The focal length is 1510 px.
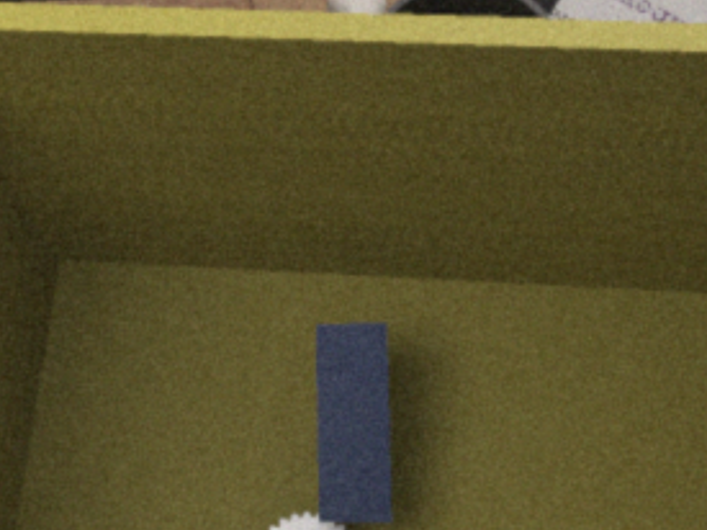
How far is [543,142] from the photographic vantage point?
546 mm

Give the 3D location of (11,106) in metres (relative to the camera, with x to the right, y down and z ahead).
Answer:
(-0.126, -0.058, 0.551)

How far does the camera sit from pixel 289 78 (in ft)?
1.686

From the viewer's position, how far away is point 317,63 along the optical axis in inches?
19.76

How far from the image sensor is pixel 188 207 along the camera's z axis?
0.628m

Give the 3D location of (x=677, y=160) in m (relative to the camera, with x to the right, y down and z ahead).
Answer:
(0.117, -0.038, 0.552)

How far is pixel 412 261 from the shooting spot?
66.7 cm

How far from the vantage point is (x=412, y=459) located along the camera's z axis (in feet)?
2.157

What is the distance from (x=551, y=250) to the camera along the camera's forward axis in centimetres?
64.3

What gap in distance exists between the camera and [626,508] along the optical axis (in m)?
0.645

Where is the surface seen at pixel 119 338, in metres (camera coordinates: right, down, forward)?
(-0.106, 0.033, 0.685)

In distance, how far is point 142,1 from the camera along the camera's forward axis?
75.2cm
